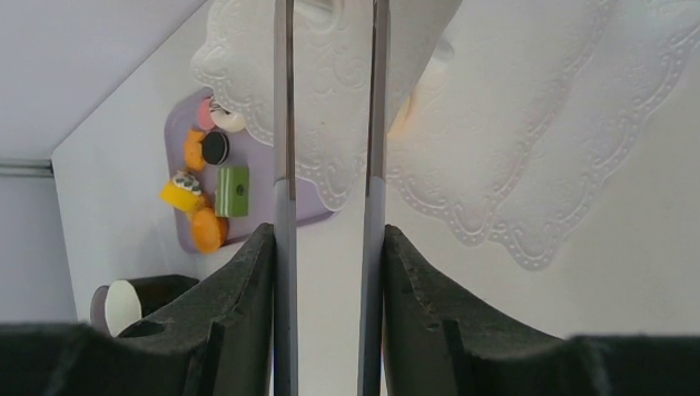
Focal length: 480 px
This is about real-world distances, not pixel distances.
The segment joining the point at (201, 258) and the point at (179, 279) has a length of 4.3cm.
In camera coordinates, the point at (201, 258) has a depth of 68.3cm.
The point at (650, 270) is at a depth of 37.2cm.
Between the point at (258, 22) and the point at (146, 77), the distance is 59.4cm.
